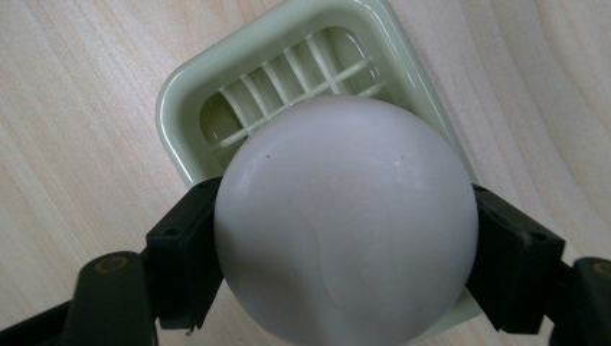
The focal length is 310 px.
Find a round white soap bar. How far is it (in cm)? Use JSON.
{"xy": [346, 215], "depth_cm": 6.7}
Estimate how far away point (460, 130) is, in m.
0.13
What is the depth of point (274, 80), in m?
0.11
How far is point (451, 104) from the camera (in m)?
0.13
